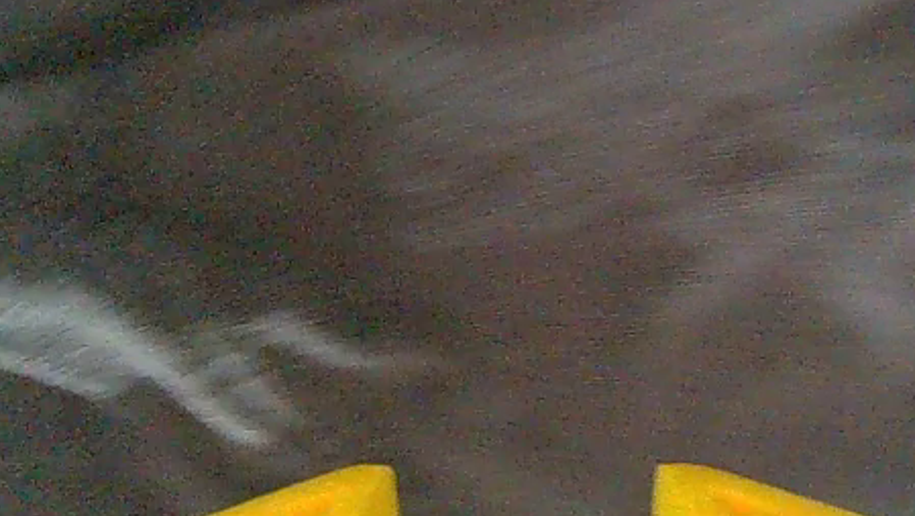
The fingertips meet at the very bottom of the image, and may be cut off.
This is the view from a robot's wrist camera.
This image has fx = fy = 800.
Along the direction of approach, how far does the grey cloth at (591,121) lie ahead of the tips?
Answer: 0.044 meters.
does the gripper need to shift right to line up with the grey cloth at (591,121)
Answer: Yes.
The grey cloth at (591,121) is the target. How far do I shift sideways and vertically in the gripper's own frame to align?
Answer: 0.010 meters right, then 0.031 meters up.
